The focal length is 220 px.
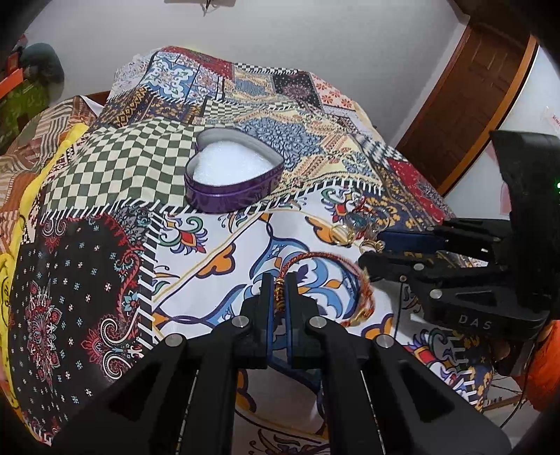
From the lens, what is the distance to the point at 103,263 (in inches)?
4.75

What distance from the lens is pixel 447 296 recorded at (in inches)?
3.26

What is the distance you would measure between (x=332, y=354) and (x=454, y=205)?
4.473ft

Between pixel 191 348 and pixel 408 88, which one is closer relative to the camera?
pixel 191 348

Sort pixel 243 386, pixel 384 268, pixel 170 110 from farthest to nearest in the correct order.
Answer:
pixel 170 110
pixel 384 268
pixel 243 386

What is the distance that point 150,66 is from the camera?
328 mm

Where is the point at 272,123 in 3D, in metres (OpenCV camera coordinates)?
(-0.013, -0.162, 0.312)

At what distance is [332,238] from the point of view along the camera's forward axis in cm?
16.0

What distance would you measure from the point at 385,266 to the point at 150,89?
0.48 m

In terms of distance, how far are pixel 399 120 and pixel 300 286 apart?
2307mm

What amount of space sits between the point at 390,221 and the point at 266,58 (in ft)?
4.52

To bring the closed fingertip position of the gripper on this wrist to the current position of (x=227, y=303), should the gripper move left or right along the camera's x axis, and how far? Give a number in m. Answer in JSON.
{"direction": "left", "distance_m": 0.035}

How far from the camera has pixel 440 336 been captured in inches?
3.96

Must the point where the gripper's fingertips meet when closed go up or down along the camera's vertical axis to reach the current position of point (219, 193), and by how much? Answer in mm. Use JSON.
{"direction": "up", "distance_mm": 62}

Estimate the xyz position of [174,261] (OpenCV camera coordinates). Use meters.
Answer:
(-0.077, 0.026, 0.142)

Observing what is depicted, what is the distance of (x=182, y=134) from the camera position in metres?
0.24

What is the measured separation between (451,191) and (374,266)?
128.9cm

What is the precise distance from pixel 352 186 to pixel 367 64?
5.463 feet

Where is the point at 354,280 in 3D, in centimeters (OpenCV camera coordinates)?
(4.8, 3.5, 13.1)

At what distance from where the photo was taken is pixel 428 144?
1548 mm

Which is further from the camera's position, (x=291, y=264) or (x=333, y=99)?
(x=333, y=99)

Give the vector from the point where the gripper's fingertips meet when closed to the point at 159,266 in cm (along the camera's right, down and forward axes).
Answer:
(-8.5, -0.6, 0.2)

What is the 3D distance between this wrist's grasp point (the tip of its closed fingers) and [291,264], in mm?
16

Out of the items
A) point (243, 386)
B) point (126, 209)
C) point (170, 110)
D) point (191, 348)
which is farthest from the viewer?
point (170, 110)

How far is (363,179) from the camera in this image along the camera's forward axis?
0.748 ft

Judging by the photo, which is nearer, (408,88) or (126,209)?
(126,209)

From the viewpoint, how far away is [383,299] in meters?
0.12
